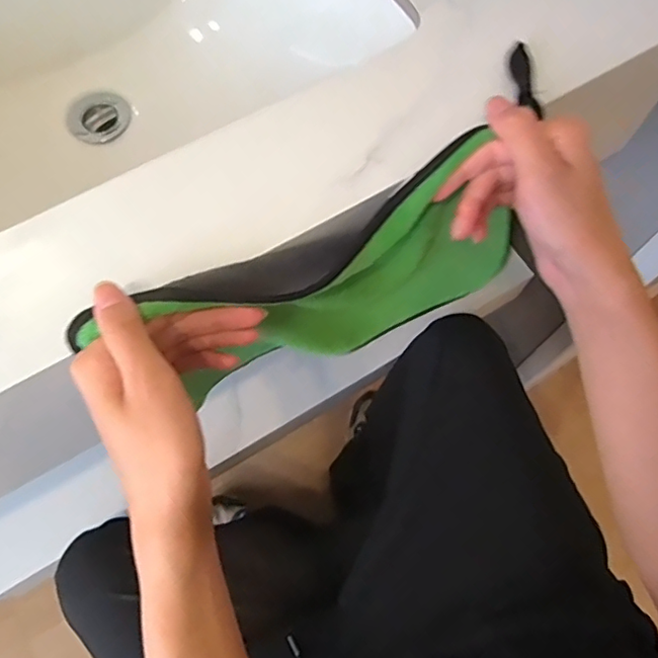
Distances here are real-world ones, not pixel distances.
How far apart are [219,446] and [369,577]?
0.839 feet

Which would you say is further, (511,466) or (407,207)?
(511,466)

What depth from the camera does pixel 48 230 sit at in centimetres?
34.1

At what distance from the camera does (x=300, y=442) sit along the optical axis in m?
1.149

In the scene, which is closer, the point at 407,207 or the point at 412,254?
the point at 407,207

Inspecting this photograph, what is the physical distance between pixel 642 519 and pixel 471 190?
0.757 ft

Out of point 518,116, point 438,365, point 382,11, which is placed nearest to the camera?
point 518,116

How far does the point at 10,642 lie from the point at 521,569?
3.116 ft

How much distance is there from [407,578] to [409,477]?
0.317 ft

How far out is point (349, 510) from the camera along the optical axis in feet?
3.151

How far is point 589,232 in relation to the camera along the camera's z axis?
1.011ft

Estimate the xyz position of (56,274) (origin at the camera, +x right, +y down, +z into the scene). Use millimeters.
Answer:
(-160, -32, 332)

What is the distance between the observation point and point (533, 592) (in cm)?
53.3

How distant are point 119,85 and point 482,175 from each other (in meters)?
0.396

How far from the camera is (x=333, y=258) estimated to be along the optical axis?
1.063 ft

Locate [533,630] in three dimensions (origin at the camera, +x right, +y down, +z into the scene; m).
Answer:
(0.188, 0.275, 0.519)

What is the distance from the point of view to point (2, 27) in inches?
20.24

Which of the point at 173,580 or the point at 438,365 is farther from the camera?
the point at 438,365

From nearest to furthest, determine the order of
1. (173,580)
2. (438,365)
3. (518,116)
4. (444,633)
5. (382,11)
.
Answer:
(173,580) < (518,116) < (382,11) < (444,633) < (438,365)

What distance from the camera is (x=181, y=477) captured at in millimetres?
272

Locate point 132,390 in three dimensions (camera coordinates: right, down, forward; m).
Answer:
(-0.093, 0.029, 0.267)

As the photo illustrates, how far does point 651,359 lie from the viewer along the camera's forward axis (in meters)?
0.325

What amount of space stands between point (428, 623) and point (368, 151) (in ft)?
1.421
